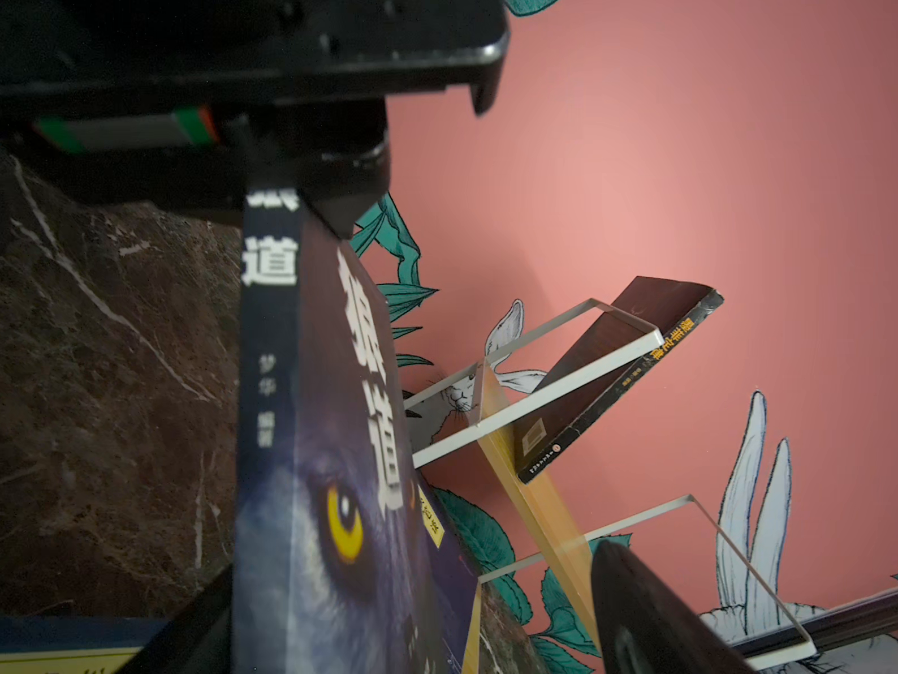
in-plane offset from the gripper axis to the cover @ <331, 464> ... left by 0.022 m / up by 0.025 m
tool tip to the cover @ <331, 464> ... 0.034 m
